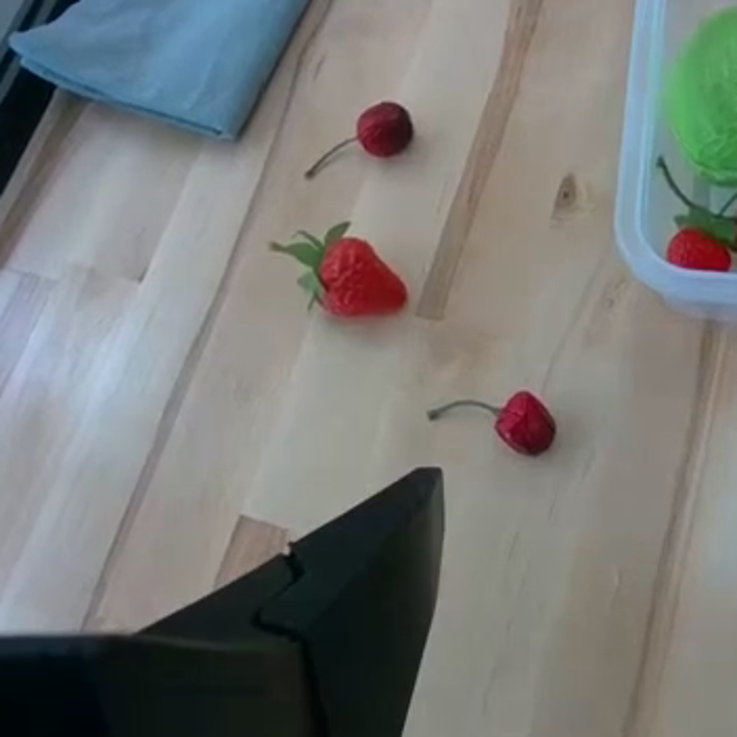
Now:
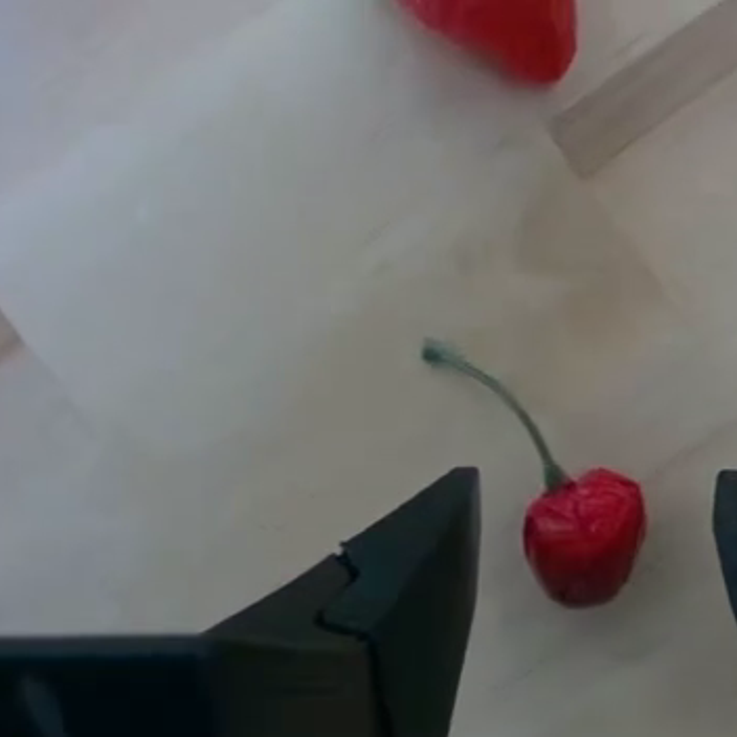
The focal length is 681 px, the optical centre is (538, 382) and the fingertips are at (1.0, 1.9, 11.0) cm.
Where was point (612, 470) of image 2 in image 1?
[518, 392]
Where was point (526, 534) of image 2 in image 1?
[500, 435]
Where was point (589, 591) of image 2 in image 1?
[539, 441]
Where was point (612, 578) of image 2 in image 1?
[546, 431]
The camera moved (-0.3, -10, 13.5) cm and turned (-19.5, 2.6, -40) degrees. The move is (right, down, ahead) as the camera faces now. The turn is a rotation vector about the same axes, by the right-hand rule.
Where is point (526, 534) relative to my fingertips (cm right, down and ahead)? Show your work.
Match in image 1: (500, 435)
Lens distortion: small
With the camera's turn undone = (500, 435) rotated by (19.5, -2.6, 40) degrees = (523, 168)
Shift in y = 168 − 534 = -366 px
Pixels from centre = 168 − 382 = -214 px
Depth = (focal length × move down − pixels from centre × move ahead) ÷ shift = (681 × (-10) − (-214) × 13.5) ÷ (-366) = (-6810 − (-2889)) ÷ (-366) = -3921 ÷ (-366) = 10.7 cm
Right of the camera = (x − centre x) × depth ÷ focal length = (526 − 538) × 10.7 ÷ 681 = -0.2 cm
Down from the camera = (y − centre y) × depth ÷ focal length = (534 − 382) × 10.7 ÷ 681 = 2.4 cm
From the fingertips = (right, down, depth) − fingertips = (-0.2, 2.4, 10.7) − (1.0, 1.9, 11.0) = (-1.2, 0.5, -0.3) cm
Would the fingertips close on that exact spot? yes
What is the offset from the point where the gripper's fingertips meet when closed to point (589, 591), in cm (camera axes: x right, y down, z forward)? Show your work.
Match in image 1: (539, 441)
Lens distortion: small
With the camera's turn undone = (539, 441) rotated by (19.5, -2.6, 40) degrees = (551, 200)
Shift in y = 200 − 591 = -391 px
Pixels from centre = 200 − 382 = -182 px
Depth = (focal length × move down − pixels from centre × move ahead) ÷ shift = (681 × (-10) − (-182) × 13.5) ÷ (-391) = (-6810 − (-2457)) ÷ (-391) = -4353 ÷ (-391) = 11.1 cm
Right of the camera = (x − centre x) × depth ÷ focal length = (589 − 538) × 11.1 ÷ 681 = 0.8 cm
Down from the camera = (y − centre y) × depth ÷ focal length = (591 − 382) × 11.1 ÷ 681 = 3.4 cm
From the fingertips = (right, down, depth) − fingertips = (0.8, 3.4, 11.1) − (1.0, 1.9, 11.0) = (-0.2, 1.5, 0.1) cm
Would the fingertips close on that exact spot? maybe
